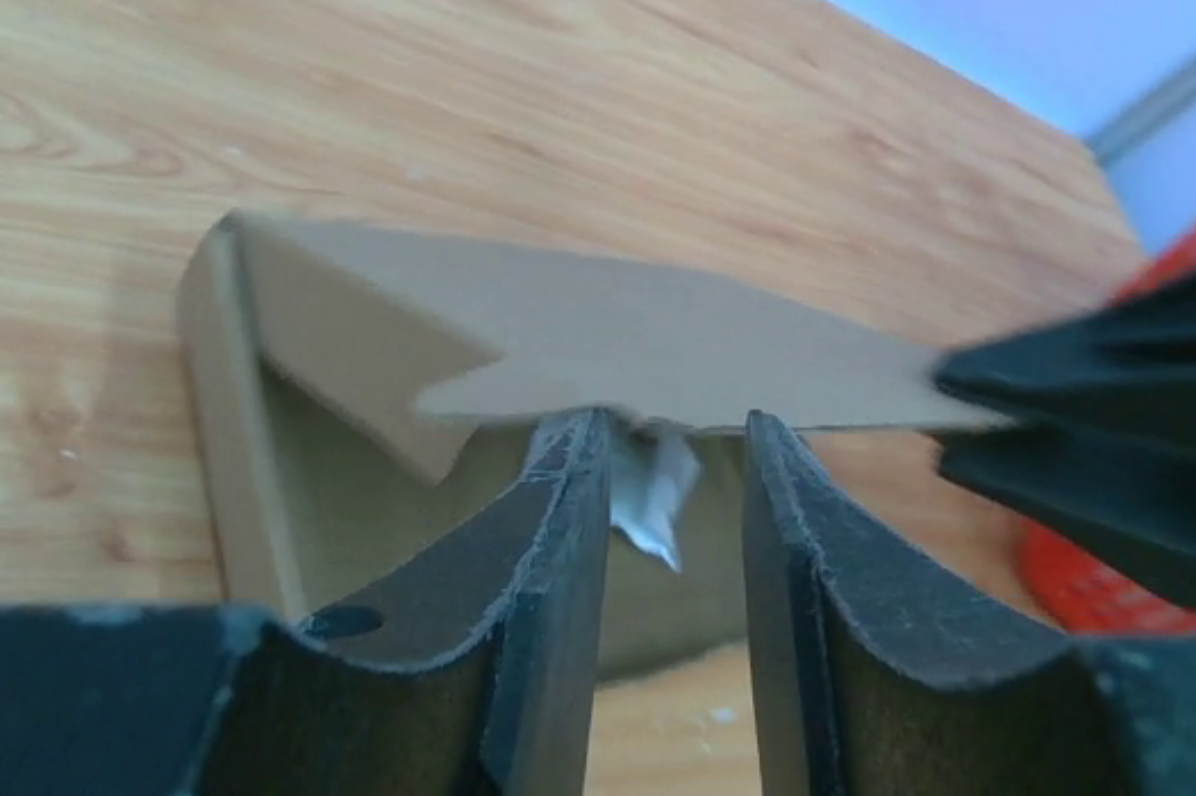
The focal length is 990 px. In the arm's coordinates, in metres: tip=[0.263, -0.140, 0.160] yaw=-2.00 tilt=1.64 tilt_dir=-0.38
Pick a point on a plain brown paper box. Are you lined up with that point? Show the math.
Plain brown paper box: at (387, 346)
Spot straight below the gripper: (314, 740)
Gap right in the picture ≈ -0.028 m (as if seen from straight overhead; perspective puts the point's pixel right of the landing spot)
Gap up in the picture ≈ 0.058 m
Picture right, in the arm's axes = (cos(yaw), sin(yaw)) = (cos(-2.00), sin(-2.00)) = (-0.416, -0.909)
Picture up, in the arm's axes = (-sin(yaw), cos(yaw)) = (0.909, -0.416)
Move = gap right × picture right + gap up × picture up = -0.028 × (-0.416, -0.909) + 0.058 × (0.909, -0.416) = (0.064, 0.001) m
Goal = tip + move = (0.263, -0.140) + (0.064, 0.001) = (0.327, -0.139) m
Distance to move = √(0.064² + 0.001²) = 0.064 m
Lined up (within 0.02 m)? 0.064 ≥ 0.02, so no
